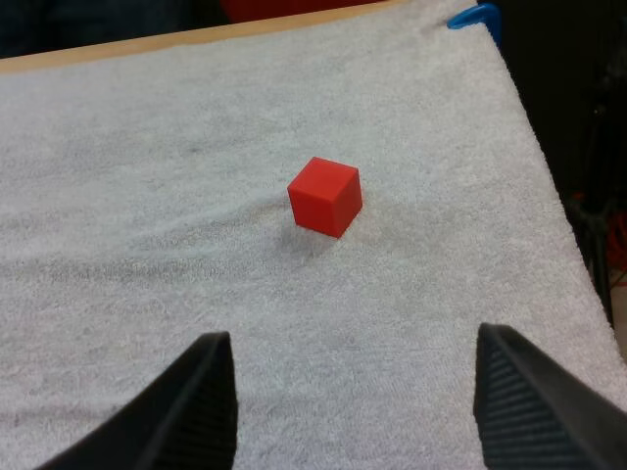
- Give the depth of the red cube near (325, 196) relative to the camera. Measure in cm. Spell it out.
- Forty-two centimetres
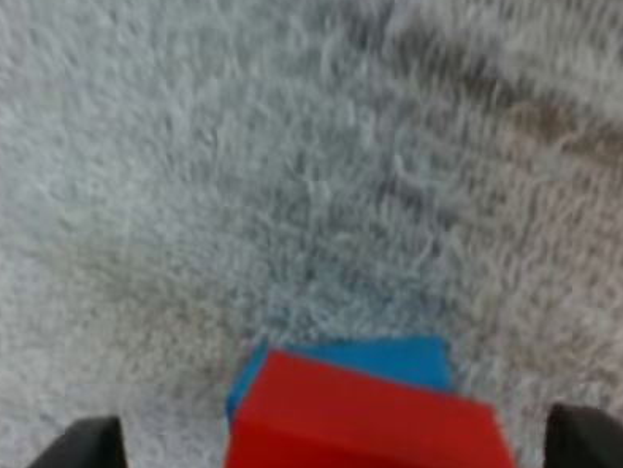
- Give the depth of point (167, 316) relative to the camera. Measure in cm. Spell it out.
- Twenty centimetres
